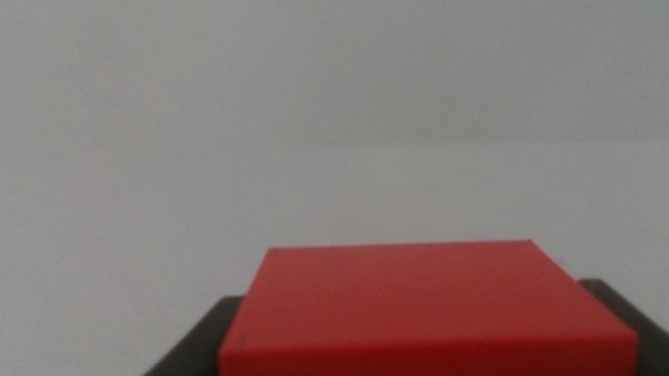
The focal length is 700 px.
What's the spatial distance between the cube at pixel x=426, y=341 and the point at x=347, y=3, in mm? 135mm.
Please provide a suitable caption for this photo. A red block is positioned between dark gripper fingers against a plain grey background.
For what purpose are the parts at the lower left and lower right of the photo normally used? They are normally used for gripping and holding objects.
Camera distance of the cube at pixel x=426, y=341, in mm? 95mm.
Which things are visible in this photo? A red block, dark gripper fingers and a plain pale grey background are visible.
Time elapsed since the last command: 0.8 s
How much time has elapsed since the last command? 0.8 s
